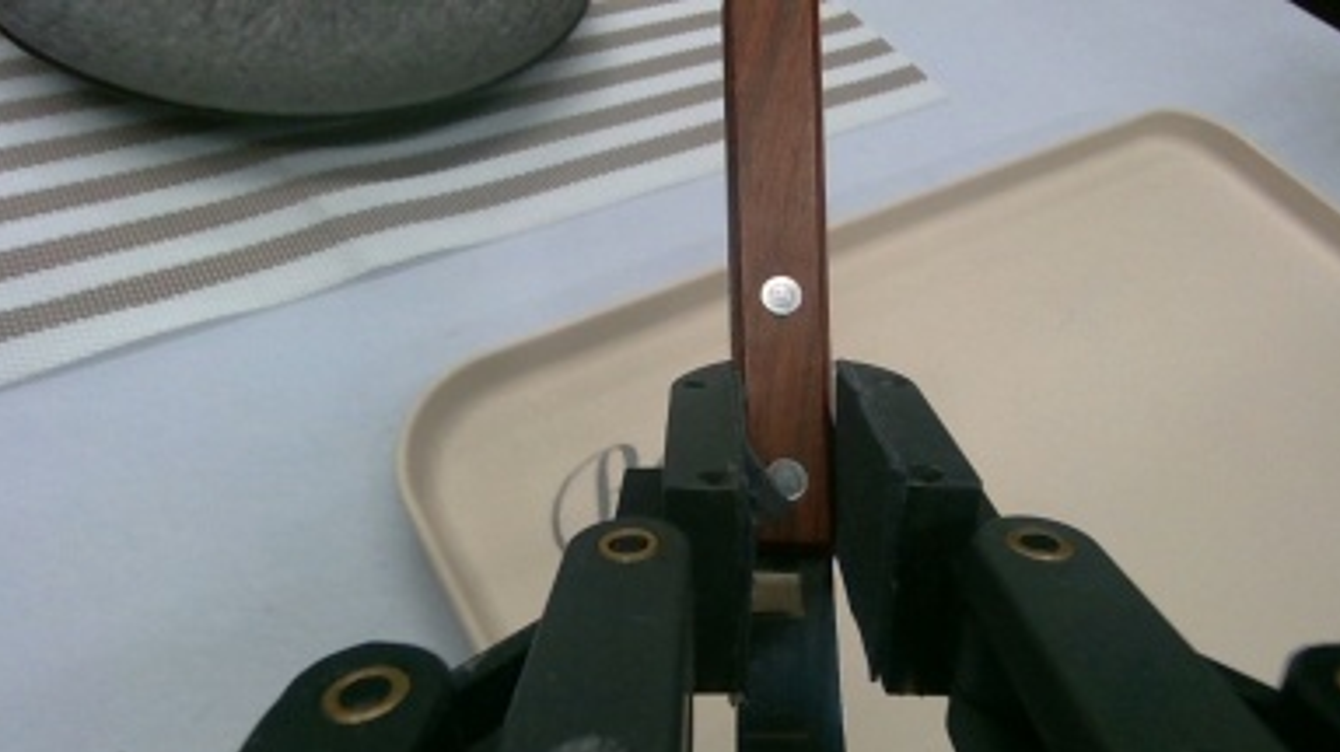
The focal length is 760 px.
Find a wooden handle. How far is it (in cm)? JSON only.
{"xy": [774, 78], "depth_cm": 11.1}
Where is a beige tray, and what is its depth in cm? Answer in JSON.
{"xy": [1170, 344], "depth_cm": 27.0}
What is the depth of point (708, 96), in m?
0.309
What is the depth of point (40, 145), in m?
0.233
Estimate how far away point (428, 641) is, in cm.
17.3
